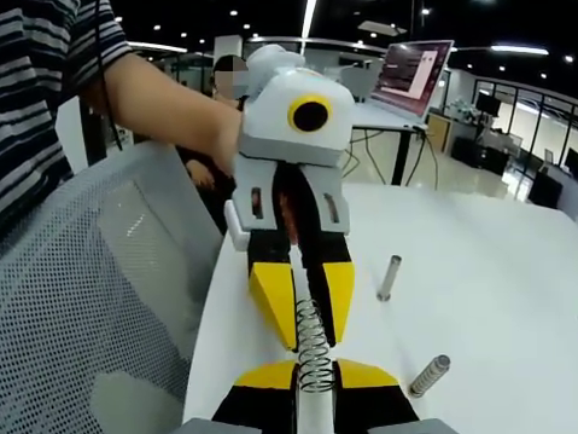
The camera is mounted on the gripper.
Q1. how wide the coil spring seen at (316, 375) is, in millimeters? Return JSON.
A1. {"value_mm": 15}

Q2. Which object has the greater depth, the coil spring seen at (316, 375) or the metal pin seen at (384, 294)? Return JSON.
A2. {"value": "metal pin"}

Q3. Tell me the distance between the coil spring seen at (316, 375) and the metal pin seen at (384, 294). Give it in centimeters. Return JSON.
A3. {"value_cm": 18.4}

